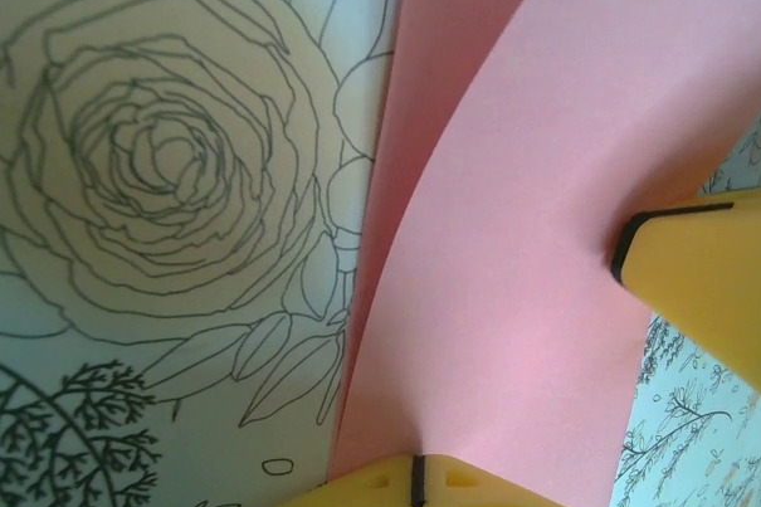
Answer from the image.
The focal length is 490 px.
wrist cam up-down from the gripper's centerline to the pink paper sheet located at 601,108: 64 millimeters up
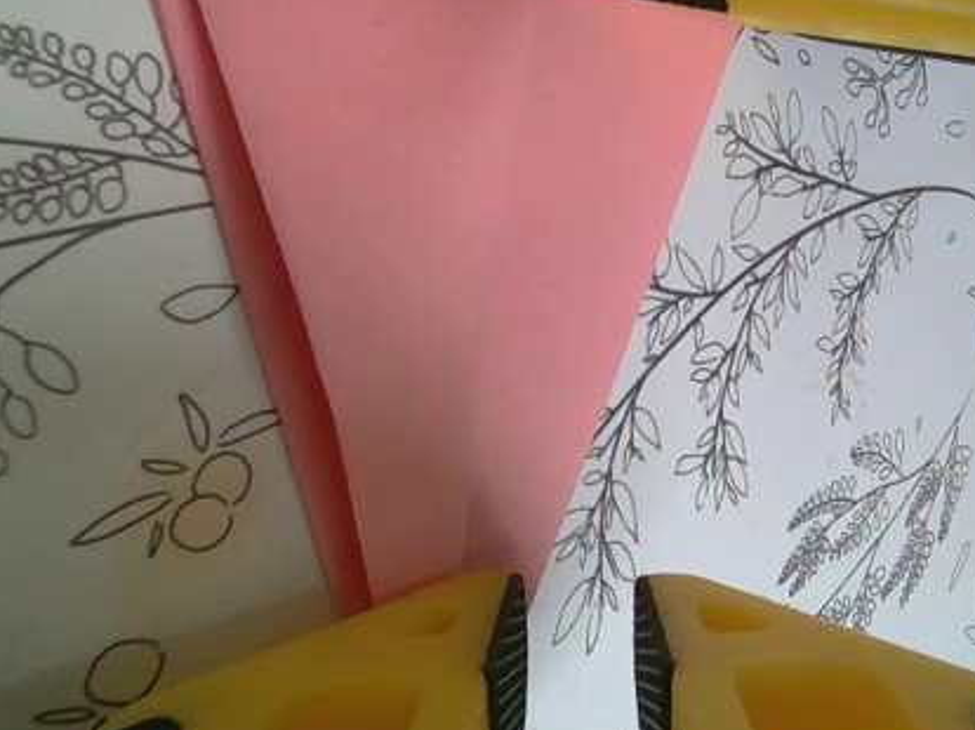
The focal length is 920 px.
wrist cam up-down from the gripper's centerline to the pink paper sheet located at 469,128: 45 millimeters up
